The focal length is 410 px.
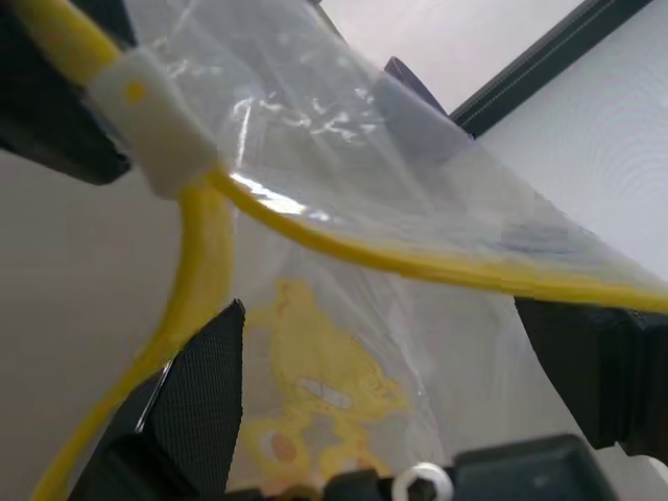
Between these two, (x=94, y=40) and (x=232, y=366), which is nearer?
(x=94, y=40)

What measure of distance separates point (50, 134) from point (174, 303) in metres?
0.04

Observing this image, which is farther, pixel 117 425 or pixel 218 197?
pixel 218 197

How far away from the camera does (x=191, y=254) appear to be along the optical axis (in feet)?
0.30

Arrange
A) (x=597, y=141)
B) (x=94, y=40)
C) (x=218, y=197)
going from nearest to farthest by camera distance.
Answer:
(x=94, y=40) → (x=218, y=197) → (x=597, y=141)

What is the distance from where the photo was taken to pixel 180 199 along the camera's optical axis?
8.0 centimetres

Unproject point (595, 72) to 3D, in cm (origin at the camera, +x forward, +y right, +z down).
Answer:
(72.2, 46.4, -30.8)

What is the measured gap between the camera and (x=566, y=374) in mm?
80

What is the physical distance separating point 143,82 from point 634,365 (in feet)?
0.30

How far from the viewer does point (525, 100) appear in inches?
30.49

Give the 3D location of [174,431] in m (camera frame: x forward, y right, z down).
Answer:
(0.068, -0.026, 0.030)

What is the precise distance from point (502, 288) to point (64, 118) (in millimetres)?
89

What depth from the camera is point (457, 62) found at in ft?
2.63

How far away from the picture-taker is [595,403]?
7.1cm

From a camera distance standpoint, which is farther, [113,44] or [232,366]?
[232,366]

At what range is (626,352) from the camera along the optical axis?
0.220 feet

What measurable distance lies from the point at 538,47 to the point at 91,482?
87.9 cm

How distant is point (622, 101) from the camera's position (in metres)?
0.71

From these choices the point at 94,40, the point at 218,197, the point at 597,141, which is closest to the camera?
the point at 94,40

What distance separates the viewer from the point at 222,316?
9.5 cm

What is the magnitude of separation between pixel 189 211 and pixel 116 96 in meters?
0.03

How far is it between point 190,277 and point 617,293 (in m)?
0.08

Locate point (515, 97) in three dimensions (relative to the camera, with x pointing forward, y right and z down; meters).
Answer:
(0.769, 0.344, -0.280)
